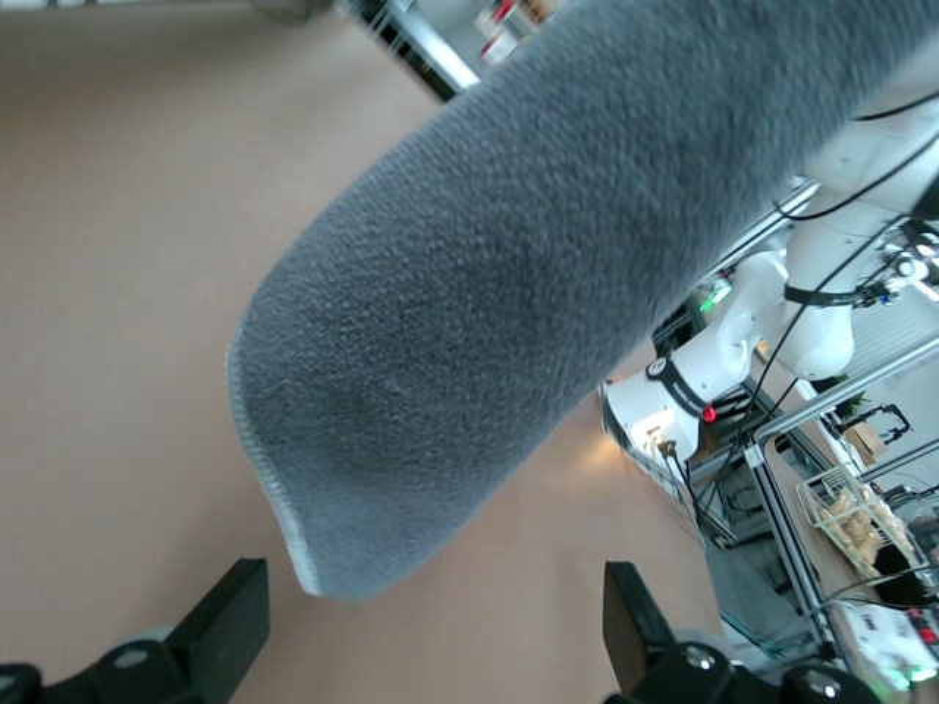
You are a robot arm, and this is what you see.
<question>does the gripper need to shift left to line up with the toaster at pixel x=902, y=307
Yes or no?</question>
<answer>not in this picture</answer>
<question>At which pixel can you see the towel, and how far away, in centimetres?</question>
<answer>x=499, y=294, 15 cm</answer>
